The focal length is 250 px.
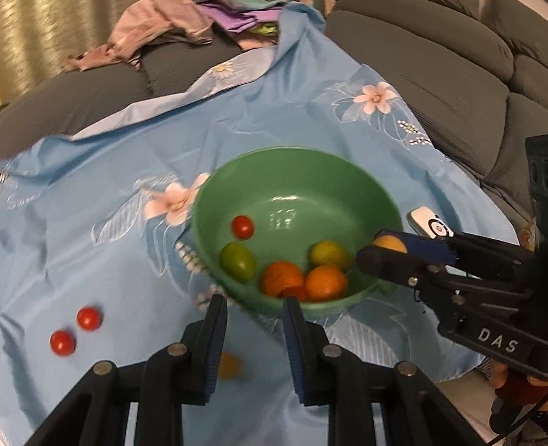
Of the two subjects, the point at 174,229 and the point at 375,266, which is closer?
the point at 375,266

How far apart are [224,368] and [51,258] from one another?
0.265 meters

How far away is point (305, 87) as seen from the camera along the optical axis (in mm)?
614

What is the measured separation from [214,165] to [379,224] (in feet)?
0.849

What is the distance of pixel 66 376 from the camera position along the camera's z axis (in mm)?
161

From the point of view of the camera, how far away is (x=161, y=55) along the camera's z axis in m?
0.467

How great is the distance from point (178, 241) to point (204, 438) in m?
0.200

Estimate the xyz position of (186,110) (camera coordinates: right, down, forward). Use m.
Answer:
(-0.201, -0.269, 0.525)

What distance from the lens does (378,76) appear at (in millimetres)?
563

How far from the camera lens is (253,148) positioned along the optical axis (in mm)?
440

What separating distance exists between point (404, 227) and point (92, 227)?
0.434 m

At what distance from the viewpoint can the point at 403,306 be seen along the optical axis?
0.240 m

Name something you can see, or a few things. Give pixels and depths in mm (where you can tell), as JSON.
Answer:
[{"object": "blue floral cloth", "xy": [93, 258], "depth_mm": 254}, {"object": "grey sofa", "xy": [440, 67]}, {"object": "small yellow-orange fruit", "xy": [229, 366], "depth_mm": 184}]

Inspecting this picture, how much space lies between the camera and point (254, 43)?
58.1cm

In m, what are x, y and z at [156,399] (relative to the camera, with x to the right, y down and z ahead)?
(-0.031, 0.047, 0.049)

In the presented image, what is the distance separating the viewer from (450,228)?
0.349 metres

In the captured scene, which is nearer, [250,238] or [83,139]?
[250,238]

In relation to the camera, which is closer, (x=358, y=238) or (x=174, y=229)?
(x=174, y=229)
